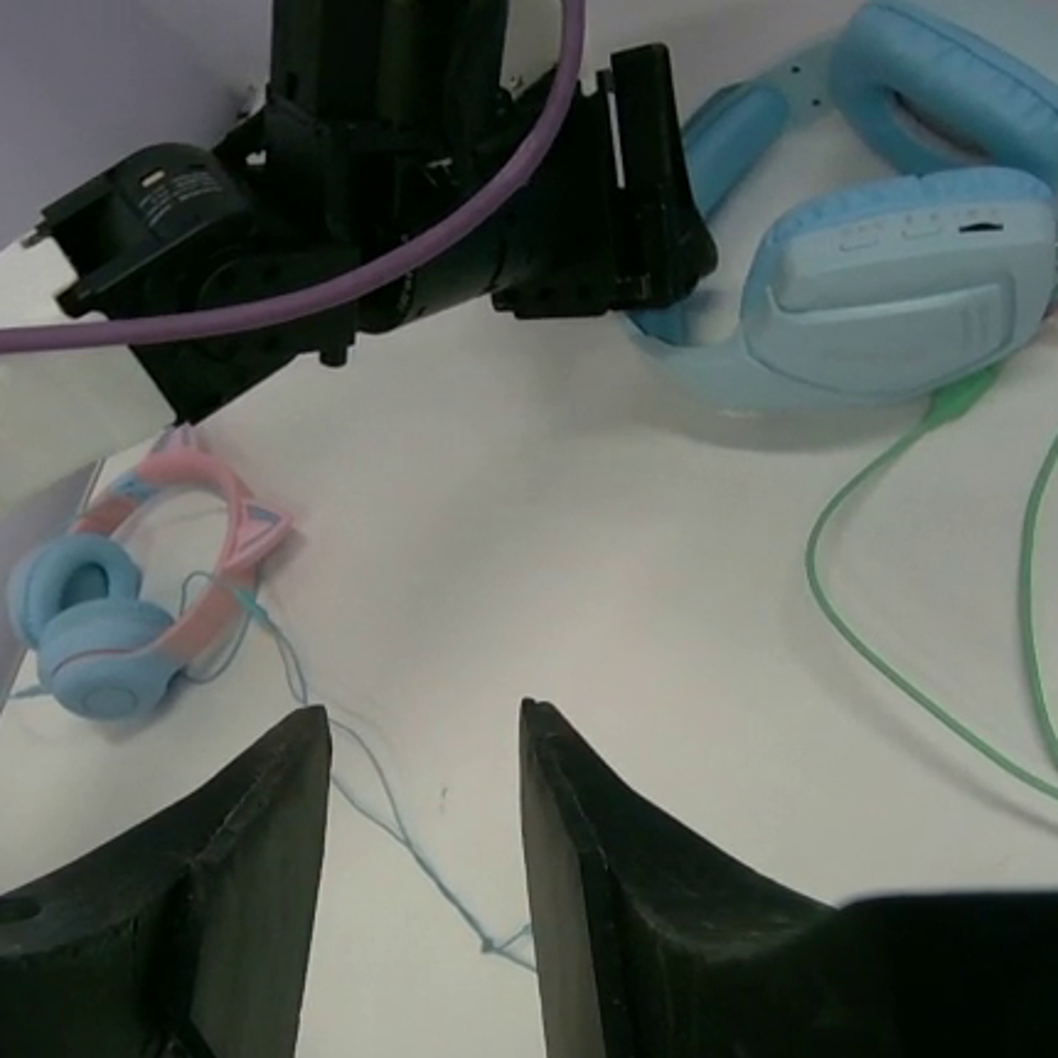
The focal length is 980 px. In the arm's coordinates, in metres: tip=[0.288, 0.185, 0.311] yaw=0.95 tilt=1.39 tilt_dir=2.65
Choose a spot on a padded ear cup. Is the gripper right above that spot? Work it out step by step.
Padded ear cup: at (948, 84)
Spot straight below the gripper: (883, 934)
Gap right in the image ≈ 0.103 m
Gap up in the image ≈ 0.280 m
Image right, in the arm's axes = (cos(yaw), sin(yaw)) = (cos(0.95), sin(0.95)) = (0.582, 0.813)
Image up, in the arm's axes = (-sin(yaw), cos(yaw)) = (-0.813, 0.582)
Move = gap right × image right + gap up × image up = 0.103 × (0.582, 0.813) + 0.280 × (-0.813, 0.582) = (-0.168, 0.247) m
Goal = tip + move = (0.288, 0.185) + (-0.168, 0.247) = (0.120, 0.432) m
Length of the move = √((-0.168)² + 0.247²) = 0.299 m
Lined up (within 0.02 m)? 0.299 ≥ 0.02, so no
